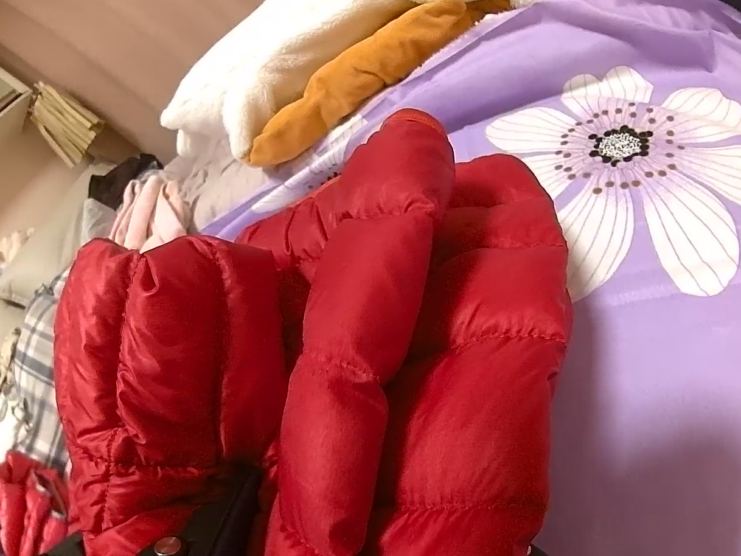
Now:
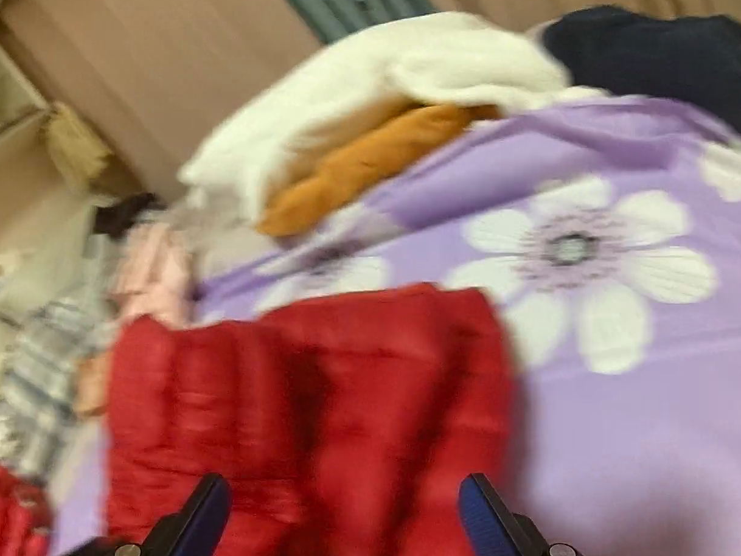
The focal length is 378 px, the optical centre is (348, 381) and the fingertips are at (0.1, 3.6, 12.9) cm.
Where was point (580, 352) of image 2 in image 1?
[655, 265]
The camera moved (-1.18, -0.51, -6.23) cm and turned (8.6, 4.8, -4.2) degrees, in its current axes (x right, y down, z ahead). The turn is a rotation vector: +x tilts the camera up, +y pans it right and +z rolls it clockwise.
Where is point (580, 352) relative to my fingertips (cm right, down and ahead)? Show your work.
Same point in image 1: (655, 265)
Lens distortion: too large to triangulate
Estimated depth ≈ 20.1 cm
Right of the camera ≈ 14.3 cm
Down from the camera ≈ -1.8 cm
Offset = (right, down, depth) - fingertips = (14.3, -1.8, 20.1) - (0.1, 3.6, 12.9) = (14.2, -5.4, 7.2) cm
Between the fingers? no
